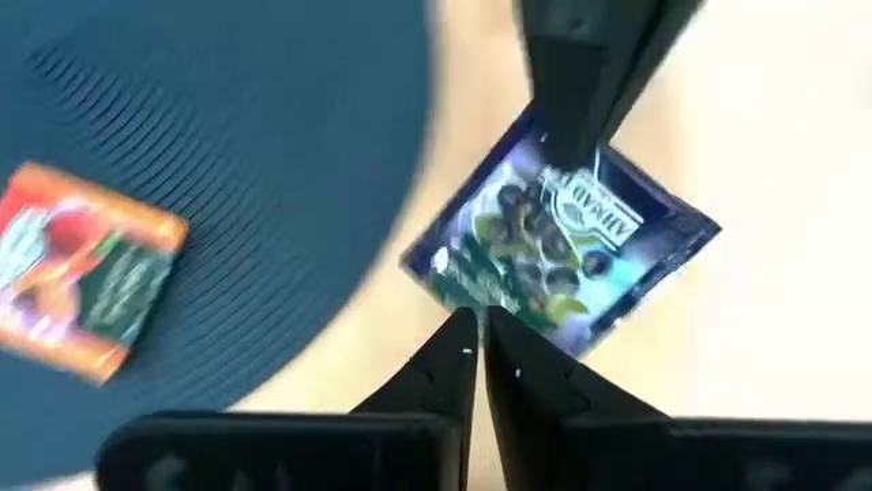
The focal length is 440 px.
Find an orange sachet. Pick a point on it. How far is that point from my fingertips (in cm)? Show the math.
Where the fingertips would meet: at (480, 326), depth ≈ 11.0 cm
Orange sachet: at (89, 266), depth ≈ 17.9 cm
Forward = object depth − fingertip depth = 17.9 − 11.0 = 6.9 cm
Right of the fingertips ≈ -15.3 cm
Down from the fingertips ≈ -1.2 cm
Straight-line distance = √(forward² + right² + down²) = √(6.9² + (-15.3)² + (-1.2)²) = 16.8 cm
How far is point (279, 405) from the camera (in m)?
0.180
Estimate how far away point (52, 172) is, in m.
0.190
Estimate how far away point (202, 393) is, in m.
0.176
